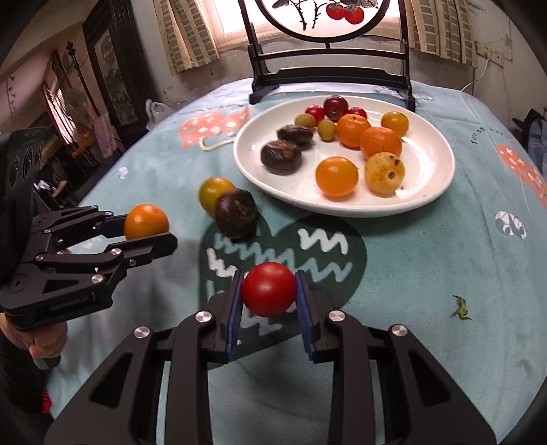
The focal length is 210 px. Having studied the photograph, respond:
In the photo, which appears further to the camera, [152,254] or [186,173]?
[186,173]

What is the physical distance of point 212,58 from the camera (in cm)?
86.7

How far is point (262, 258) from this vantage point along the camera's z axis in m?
0.17

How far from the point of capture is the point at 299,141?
0.743 ft

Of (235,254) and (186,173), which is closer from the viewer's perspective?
(235,254)

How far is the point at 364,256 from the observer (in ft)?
0.48

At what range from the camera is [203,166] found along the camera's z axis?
0.28 metres

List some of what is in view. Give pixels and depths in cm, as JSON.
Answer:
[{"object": "glossy red tomato", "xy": [269, 288], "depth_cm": 10.2}, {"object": "blue-clothed counter", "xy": [427, 274], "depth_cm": 12.1}]

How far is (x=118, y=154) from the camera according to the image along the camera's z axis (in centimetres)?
150.3

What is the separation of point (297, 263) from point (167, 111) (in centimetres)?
123.5

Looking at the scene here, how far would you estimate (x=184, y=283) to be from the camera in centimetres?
16.5

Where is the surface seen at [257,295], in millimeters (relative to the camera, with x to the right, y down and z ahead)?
(-7, 36, 102)

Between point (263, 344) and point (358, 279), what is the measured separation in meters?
0.08

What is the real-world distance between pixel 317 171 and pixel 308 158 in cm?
6.1

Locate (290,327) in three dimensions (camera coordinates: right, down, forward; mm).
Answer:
(13, 69, 128)

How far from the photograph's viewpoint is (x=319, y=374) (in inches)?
4.03

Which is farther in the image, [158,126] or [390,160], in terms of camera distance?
[158,126]

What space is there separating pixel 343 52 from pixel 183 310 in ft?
1.67
